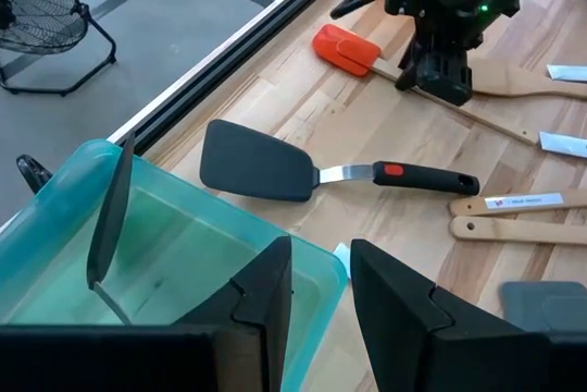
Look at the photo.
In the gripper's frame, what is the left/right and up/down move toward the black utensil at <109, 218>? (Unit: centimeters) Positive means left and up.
14.0, -4.3
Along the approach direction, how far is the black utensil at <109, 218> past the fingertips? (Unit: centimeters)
13.4
